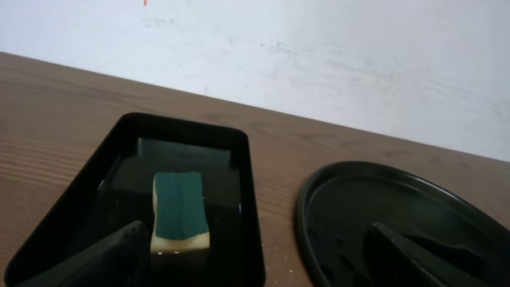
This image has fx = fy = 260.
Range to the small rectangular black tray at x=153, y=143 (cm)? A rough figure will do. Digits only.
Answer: 40
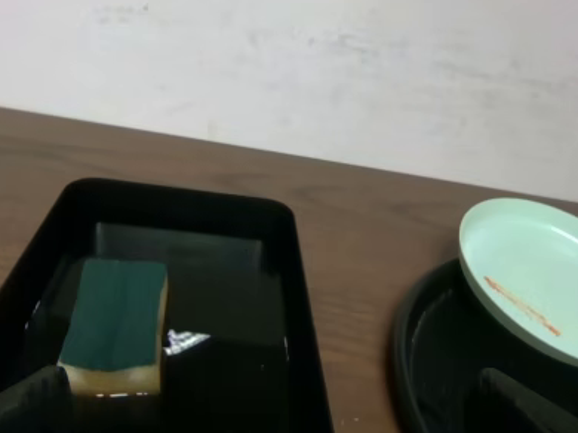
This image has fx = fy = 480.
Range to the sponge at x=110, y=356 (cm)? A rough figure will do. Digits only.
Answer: 27
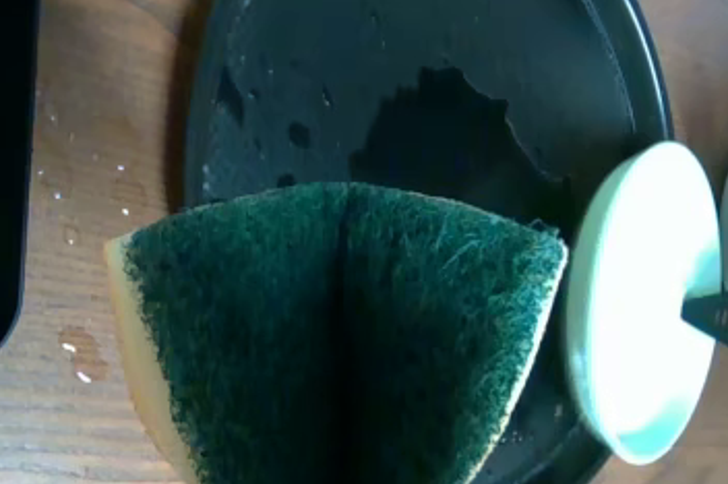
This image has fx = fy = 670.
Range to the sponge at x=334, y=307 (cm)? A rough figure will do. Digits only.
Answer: 8
